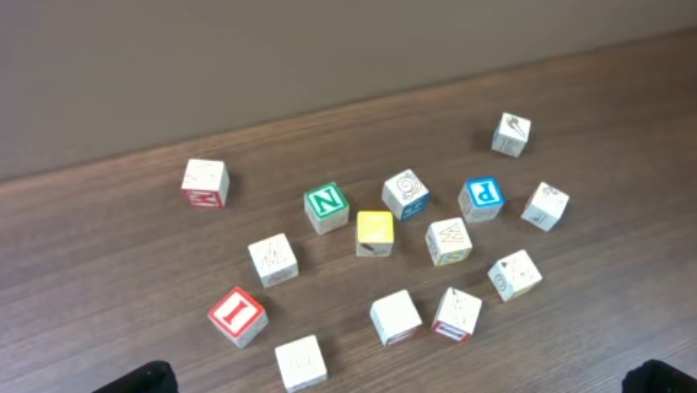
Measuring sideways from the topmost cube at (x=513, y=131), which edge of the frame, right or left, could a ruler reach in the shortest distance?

right

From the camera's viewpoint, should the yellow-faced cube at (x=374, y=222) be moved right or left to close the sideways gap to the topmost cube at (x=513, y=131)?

right

